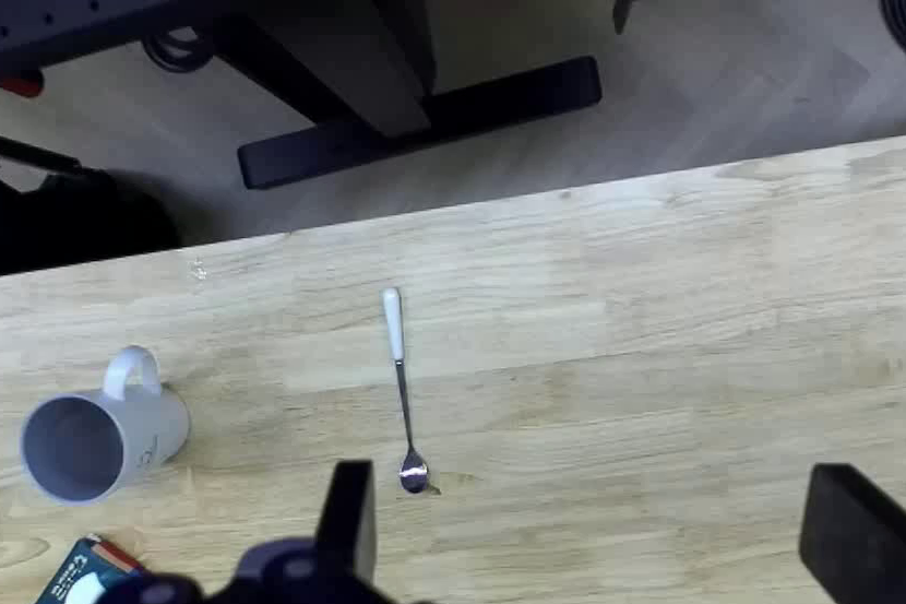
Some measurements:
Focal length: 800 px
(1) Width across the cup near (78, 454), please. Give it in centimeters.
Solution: 12.6 cm.
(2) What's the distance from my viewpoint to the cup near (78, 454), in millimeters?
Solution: 655 mm.
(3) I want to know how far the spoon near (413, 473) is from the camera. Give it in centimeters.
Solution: 68.9 cm.
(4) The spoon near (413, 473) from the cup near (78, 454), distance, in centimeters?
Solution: 27.5 cm.
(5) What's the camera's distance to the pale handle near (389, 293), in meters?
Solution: 0.674 m.
